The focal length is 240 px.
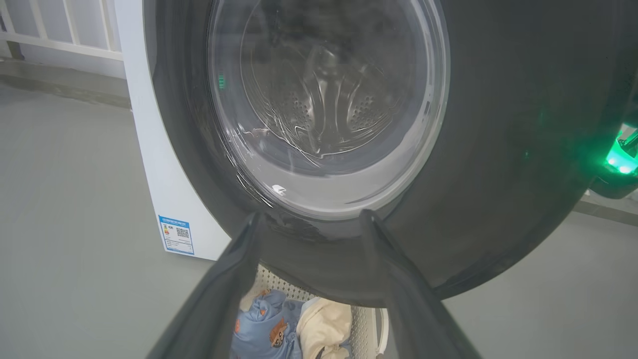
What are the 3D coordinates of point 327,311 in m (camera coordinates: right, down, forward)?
(0.016, 0.222, 0.454)

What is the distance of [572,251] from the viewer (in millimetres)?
979

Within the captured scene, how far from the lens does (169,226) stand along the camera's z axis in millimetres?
549

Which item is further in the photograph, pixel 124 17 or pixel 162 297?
pixel 162 297

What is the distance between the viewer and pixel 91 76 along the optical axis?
4.237 ft

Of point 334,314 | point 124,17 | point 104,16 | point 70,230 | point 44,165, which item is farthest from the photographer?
point 104,16

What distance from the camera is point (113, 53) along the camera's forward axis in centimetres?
115.3

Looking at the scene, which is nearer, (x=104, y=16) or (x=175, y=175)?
(x=175, y=175)

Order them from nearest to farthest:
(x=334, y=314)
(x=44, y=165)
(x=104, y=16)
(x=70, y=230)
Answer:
(x=334, y=314) → (x=70, y=230) → (x=44, y=165) → (x=104, y=16)

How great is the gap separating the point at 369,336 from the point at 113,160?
1.032m

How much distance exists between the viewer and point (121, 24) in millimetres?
322

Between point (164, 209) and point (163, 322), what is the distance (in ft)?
0.756

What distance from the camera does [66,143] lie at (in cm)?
92.1

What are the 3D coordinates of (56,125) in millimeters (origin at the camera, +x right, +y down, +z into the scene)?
(-1134, -290, 1007)

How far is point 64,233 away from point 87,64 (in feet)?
3.946

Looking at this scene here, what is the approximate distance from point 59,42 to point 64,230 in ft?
3.801

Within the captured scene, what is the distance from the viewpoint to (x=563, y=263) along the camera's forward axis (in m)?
0.908

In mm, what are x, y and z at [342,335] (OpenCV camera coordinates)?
(43, 258, 438)

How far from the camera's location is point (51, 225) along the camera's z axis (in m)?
0.615

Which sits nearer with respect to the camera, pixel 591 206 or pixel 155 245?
pixel 155 245

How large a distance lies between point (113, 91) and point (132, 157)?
0.598 metres

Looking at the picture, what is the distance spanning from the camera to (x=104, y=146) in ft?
3.112

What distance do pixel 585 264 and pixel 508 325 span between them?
2.072 ft
